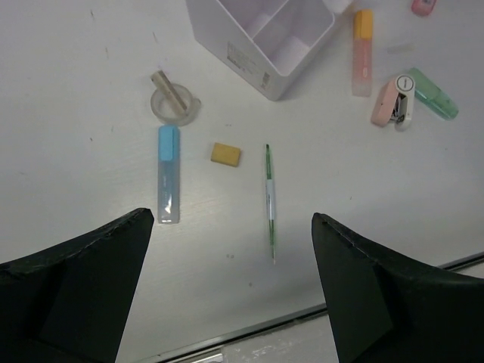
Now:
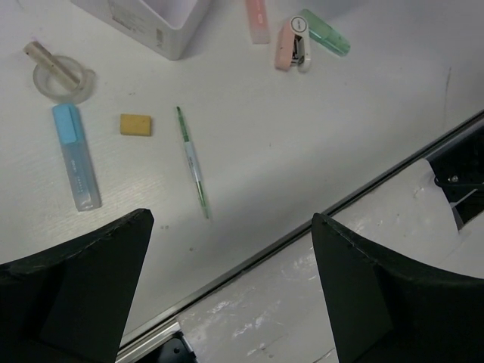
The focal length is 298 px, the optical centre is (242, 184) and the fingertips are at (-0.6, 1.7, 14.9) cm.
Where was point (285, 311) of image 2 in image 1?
out of view
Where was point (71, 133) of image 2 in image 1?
[169, 152]
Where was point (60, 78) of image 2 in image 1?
[172, 102]
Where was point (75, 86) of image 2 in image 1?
[182, 112]
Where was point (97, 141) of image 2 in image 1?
[188, 163]
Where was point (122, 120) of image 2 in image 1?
[215, 148]
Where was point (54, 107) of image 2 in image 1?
[161, 127]
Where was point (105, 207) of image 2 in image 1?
[182, 224]
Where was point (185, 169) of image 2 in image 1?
[261, 204]
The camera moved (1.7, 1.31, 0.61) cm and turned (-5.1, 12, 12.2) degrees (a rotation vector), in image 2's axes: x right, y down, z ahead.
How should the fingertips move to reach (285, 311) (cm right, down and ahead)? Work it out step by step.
In image 1: out of view, so can't triangulate
Estimated depth ≈ 36.5 cm
Right of the camera ≈ 5.4 cm
Down from the camera ≈ 15.8 cm
Offset = (right, down, depth) - fingertips = (5.4, 15.8, 36.5) - (-0.6, 1.7, 14.9) = (6.0, 14.1, 21.6) cm
Between the fingers? no
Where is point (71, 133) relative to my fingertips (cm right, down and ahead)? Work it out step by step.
In image 1: (169, 152)
Lens distortion: small, but the shift is too small to rely on once the turn is undone
Estimated depth ≈ 31.2 cm
Right of the camera ≈ -18.1 cm
Down from the camera ≈ -5.4 cm
Offset = (right, down, depth) - fingertips = (-18.1, -5.4, 31.2) - (-0.6, 1.7, 14.9) = (-17.5, -7.1, 16.3) cm
Between the fingers? no
